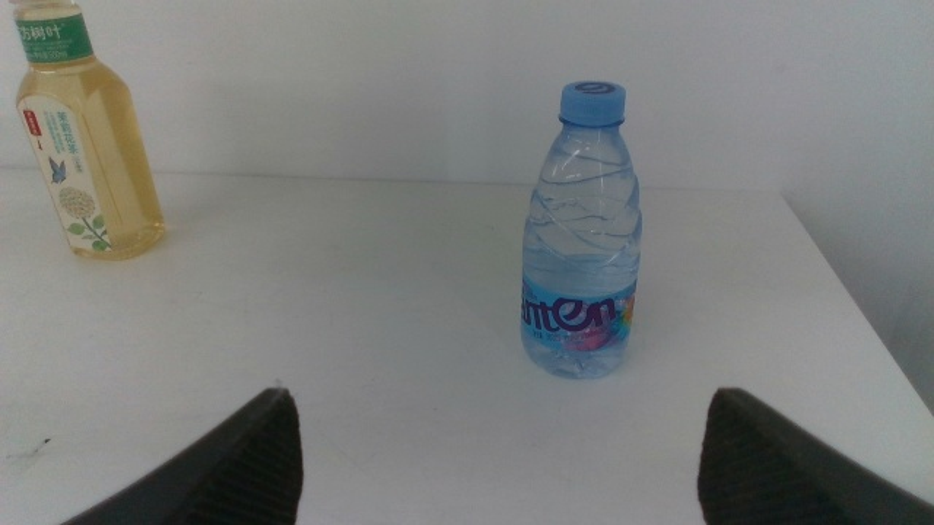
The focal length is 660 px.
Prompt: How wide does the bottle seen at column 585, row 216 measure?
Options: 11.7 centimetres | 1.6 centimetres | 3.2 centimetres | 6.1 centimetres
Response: 6.1 centimetres

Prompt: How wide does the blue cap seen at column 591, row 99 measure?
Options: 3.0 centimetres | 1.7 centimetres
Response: 3.0 centimetres

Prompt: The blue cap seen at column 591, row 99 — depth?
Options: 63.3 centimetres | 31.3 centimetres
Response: 31.3 centimetres

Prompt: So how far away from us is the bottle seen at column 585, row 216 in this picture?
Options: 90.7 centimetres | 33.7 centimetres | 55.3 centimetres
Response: 33.7 centimetres

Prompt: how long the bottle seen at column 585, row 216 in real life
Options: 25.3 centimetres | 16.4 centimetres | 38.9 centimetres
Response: 16.4 centimetres

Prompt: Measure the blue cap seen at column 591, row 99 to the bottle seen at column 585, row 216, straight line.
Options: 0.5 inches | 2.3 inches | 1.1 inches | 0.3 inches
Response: 2.3 inches

